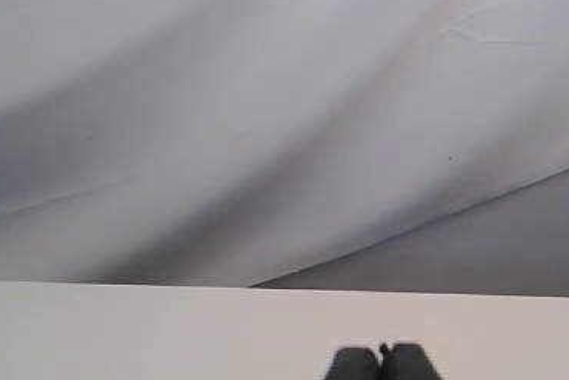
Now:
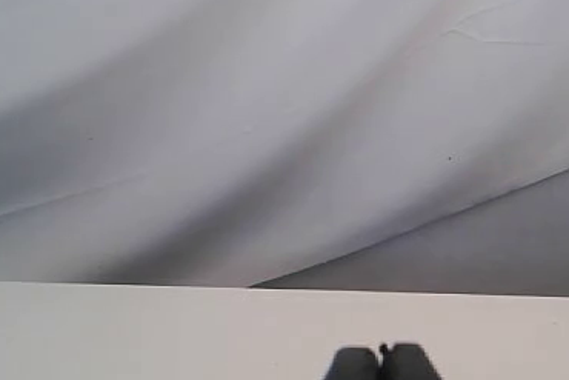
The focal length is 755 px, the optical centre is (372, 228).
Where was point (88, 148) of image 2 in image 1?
[90, 148]
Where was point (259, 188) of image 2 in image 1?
[259, 188]
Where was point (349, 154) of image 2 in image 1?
[350, 154]
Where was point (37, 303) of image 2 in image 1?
[39, 303]
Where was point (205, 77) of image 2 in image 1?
[206, 77]
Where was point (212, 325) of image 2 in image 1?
[213, 325]
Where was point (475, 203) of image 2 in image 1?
[475, 203]
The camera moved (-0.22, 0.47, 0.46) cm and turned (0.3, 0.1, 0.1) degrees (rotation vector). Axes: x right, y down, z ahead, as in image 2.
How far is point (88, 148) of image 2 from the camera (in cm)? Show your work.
Match in image 1: (90, 148)
Lens distortion: small
Corrected for the turn = (90, 148) rotated by (-0.3, -0.1, -0.1) degrees = (89, 152)
Parallax in y = 152 − 148 = 4 px, too small to triangulate
Estimated depth ≈ 87.1 cm
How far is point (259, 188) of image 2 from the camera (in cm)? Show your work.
Match in image 1: (259, 188)
Lens distortion: small
Corrected for the turn = (259, 188) rotated by (-0.3, -0.1, -0.1) degrees = (258, 192)
Parallax in y = 192 − 188 = 4 px, too small to triangulate
Estimated depth ≈ 90.7 cm
